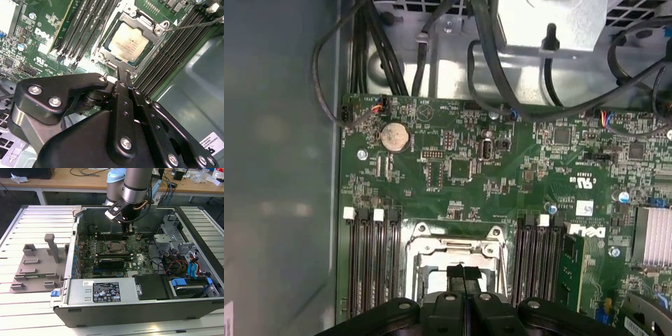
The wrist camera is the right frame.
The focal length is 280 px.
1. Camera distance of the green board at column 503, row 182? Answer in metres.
0.210
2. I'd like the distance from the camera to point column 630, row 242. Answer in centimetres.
21.5
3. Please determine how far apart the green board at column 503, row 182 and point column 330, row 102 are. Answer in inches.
5.4
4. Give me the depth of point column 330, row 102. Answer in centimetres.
18.8
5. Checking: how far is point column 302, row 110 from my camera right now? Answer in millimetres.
150
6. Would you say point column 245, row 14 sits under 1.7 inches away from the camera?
No.
